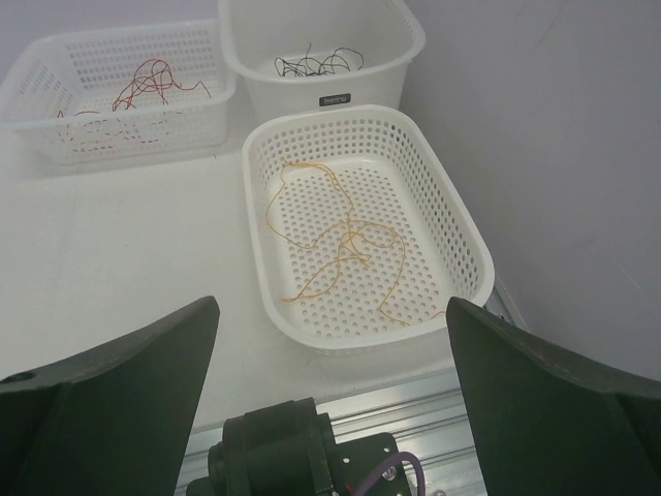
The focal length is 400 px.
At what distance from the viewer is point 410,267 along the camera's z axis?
0.503m

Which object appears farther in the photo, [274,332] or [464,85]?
[464,85]

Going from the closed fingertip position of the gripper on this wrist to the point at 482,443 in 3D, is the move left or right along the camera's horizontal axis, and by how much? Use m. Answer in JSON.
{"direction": "right", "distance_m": 0.044}

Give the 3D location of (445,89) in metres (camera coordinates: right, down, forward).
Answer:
(0.170, -0.238, 0.589)

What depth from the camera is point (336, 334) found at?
0.452m

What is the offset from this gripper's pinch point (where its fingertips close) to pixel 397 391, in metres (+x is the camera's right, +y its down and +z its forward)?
(0.071, 0.130, 0.268)

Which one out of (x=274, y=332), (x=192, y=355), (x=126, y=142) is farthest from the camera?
(x=126, y=142)

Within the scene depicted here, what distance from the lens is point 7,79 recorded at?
617 mm

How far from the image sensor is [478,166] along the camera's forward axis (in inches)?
21.28

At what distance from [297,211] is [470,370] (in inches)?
18.24

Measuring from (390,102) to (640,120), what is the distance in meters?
0.353

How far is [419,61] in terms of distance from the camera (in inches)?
25.57

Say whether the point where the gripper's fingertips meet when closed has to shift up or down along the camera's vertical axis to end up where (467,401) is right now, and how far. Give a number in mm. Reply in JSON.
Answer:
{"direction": "down", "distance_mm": 30}

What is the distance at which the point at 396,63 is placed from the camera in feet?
1.749

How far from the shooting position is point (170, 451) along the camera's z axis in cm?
10.8

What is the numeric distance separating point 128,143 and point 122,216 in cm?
11.6

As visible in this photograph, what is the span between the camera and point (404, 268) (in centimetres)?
50.3

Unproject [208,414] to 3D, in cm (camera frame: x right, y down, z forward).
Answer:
(-12.9, 17.3, 41.7)

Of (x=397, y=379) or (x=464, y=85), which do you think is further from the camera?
(x=464, y=85)

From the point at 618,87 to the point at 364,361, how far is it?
342 millimetres

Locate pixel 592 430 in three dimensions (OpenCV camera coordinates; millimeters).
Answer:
(43, 29, 64)

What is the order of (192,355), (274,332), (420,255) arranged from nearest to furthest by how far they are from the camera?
(192,355), (274,332), (420,255)

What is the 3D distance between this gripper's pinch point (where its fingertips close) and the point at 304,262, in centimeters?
36.4

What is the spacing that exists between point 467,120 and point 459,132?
0.093 feet

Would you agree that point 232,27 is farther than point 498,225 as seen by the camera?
Yes

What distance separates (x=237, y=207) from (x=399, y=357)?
31.7 centimetres

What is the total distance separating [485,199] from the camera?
53.8 cm
